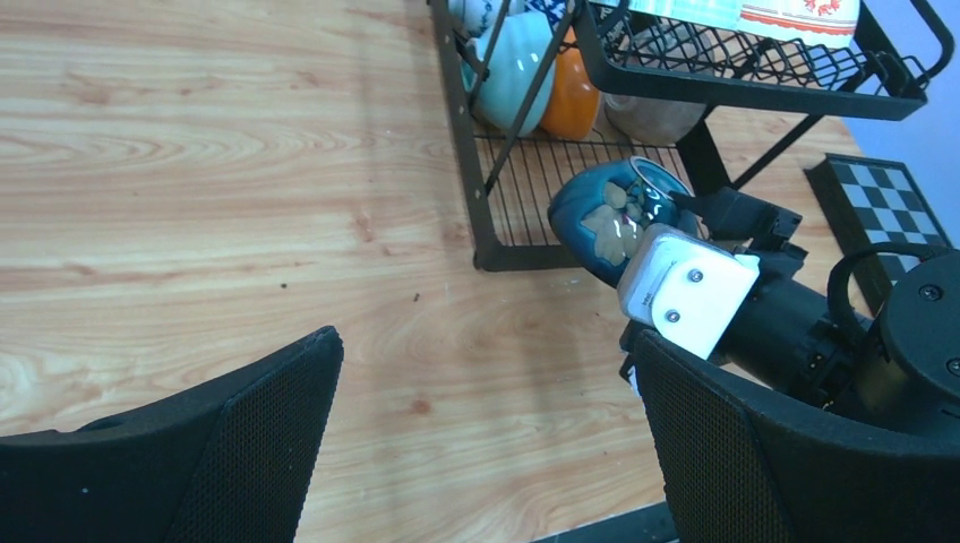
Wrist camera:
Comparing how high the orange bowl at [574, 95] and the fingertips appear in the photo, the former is higher.
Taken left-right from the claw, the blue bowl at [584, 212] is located 0.066 metres right.
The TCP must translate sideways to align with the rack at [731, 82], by 0.139 metres right.
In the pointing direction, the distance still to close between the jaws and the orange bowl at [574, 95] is 0.357 metres.
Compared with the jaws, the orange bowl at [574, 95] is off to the right.
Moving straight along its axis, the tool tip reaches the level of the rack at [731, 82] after 0.190 metres.
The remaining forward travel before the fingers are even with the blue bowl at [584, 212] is 0.181 metres.
